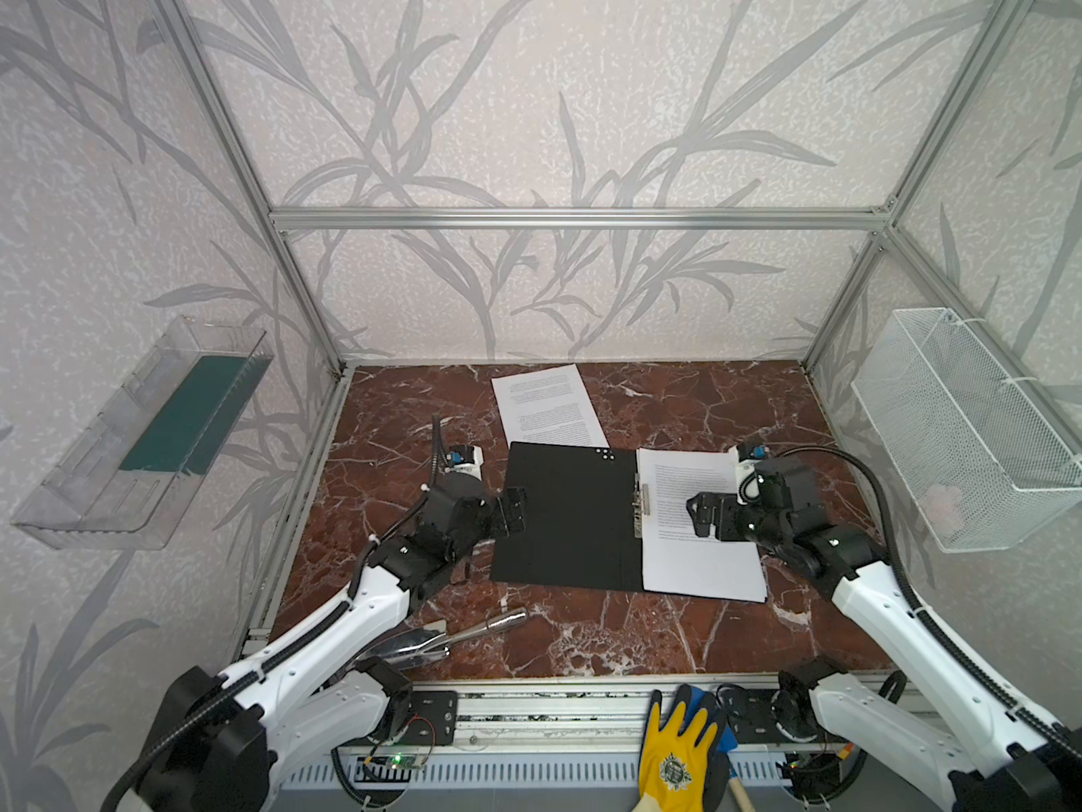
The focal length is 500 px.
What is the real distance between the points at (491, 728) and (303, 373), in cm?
83.6
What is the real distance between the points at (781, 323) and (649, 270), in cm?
37.7
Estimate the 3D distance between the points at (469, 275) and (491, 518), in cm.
57.9
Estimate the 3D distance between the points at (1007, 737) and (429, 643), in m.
0.723
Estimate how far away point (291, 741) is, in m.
0.494
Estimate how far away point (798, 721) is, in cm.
67.3
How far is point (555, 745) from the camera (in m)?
0.740
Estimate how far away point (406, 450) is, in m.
1.075
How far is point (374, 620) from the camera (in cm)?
53.2
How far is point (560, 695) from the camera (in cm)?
78.8
